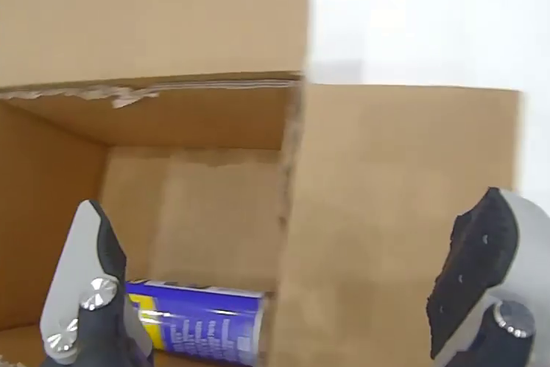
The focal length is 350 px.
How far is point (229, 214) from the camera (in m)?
0.38
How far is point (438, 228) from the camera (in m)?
0.19
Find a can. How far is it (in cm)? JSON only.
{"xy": [196, 325], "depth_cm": 30.1}
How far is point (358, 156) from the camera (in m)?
0.21
